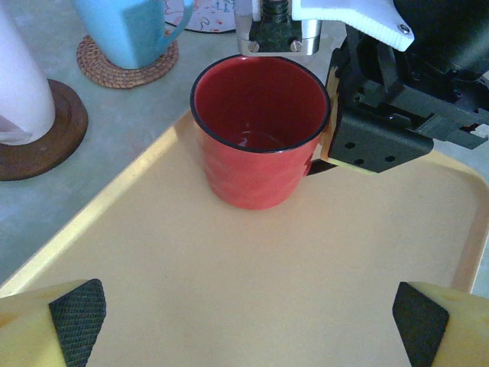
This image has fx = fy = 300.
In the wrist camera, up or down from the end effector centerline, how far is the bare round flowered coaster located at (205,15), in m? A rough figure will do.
up: 0.07 metres
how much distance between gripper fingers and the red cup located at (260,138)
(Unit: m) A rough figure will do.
about 0.19 metres
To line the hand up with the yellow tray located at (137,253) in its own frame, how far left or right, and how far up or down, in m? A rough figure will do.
left: 0.08 metres, down: 0.08 metres
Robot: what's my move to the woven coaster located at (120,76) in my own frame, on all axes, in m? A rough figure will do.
left: 0.13 metres, up: 0.02 metres, forward: 0.25 metres
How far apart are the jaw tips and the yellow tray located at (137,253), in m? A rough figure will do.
about 0.15 metres
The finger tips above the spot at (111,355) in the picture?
yes
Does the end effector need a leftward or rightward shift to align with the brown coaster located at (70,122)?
left
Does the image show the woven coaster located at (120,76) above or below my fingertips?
above
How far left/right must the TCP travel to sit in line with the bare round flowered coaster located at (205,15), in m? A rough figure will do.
left: 0.06 metres
